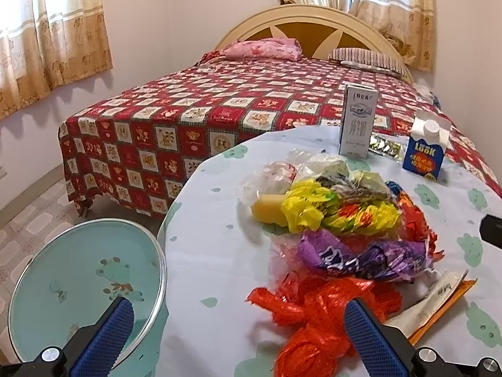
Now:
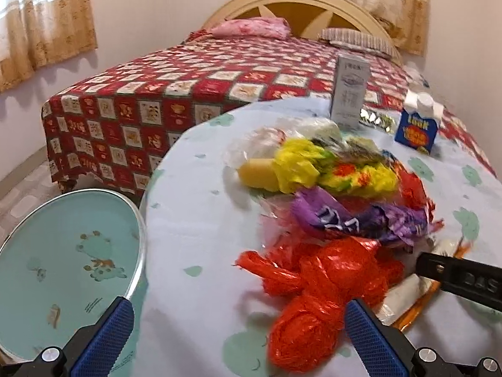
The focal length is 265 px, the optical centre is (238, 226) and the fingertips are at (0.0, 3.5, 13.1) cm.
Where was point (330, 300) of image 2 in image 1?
[329, 333]
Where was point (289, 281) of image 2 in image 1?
[295, 314]
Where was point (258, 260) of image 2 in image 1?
[268, 295]
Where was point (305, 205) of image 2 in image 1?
[310, 248]
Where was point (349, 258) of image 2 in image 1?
[346, 296]
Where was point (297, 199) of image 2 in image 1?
[302, 242]
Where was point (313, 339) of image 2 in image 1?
[314, 366]
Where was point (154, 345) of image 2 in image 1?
[172, 368]
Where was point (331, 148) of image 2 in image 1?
[338, 187]
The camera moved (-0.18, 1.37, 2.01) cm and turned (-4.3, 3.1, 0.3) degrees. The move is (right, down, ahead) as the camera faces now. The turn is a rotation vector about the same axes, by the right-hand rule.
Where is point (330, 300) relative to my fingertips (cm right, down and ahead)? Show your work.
Match in image 1: (329, 333)
Lens distortion: too large to triangulate
Depth by eye: about 13.2 cm
Right of the camera: about 5.0 cm
Down from the camera: about 4.0 cm
Offset = (right, down, depth) - fingertips = (5.0, 4.0, 13.2) - (0.0, 3.5, 13.1) = (5.0, 0.5, 0.1) cm
If I closed now, would that point be between the fingertips? maybe
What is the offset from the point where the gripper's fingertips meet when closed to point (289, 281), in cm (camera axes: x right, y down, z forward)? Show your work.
Match in image 1: (295, 314)
Lens distortion: too large to triangulate
Depth by eye: about 15.3 cm
Right of the camera: about 3.1 cm
Down from the camera: about 3.2 cm
Offset = (right, down, depth) - fingertips = (3.1, 3.2, 15.3) - (0.0, 3.5, 13.1) = (3.1, -0.3, 2.2) cm
If I closed now, would that point be between the fingertips? no
